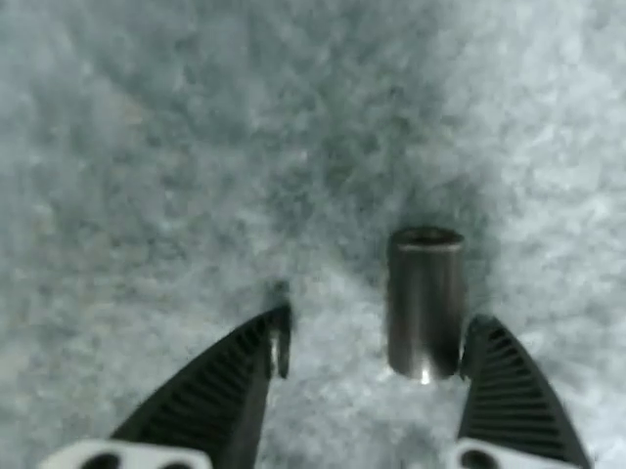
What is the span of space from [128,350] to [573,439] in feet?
0.343

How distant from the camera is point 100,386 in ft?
0.393

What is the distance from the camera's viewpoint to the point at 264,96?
4.11 inches

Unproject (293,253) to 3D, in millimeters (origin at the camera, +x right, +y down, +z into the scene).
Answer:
(-8, 5, 113)

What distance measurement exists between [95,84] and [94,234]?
0.118ft

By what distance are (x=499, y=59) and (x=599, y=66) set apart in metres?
0.025

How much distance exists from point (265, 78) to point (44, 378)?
0.323 feet

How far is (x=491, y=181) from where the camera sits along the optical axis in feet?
0.364

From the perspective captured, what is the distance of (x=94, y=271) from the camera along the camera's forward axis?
0.369 feet

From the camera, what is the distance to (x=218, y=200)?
0.360ft

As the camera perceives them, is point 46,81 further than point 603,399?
No

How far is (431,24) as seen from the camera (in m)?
0.102

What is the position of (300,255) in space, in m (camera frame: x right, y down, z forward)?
(-0.006, 0.005, 0.113)

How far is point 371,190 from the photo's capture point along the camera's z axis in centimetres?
11.0

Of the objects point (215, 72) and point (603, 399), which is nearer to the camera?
point (215, 72)

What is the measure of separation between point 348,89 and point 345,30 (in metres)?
0.013

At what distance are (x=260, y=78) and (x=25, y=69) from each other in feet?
0.177

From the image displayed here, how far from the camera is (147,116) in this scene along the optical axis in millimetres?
105

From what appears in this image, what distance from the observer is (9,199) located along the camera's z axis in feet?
0.353

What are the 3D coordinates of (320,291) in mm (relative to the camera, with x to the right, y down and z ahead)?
(-1, 15, 116)
